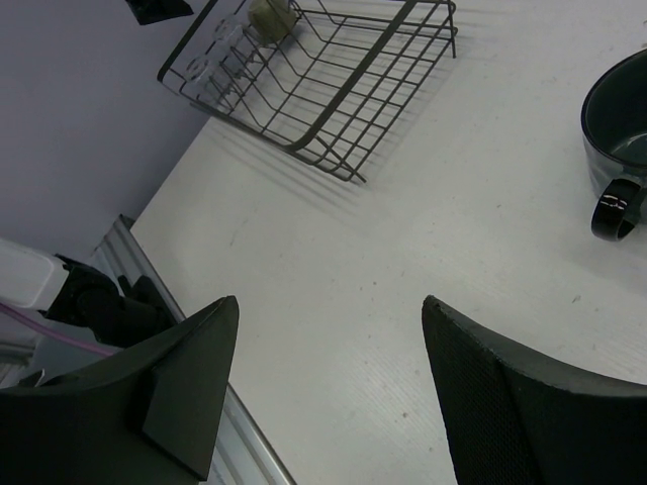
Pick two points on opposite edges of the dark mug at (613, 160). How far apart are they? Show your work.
Actual span ≈ 11.2 cm
Edges: (613, 67), (613, 240)
Span in the image = 240 - 67 = 173 px
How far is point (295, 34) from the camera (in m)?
0.652
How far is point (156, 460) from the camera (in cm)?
8.0
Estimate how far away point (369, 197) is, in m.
0.435
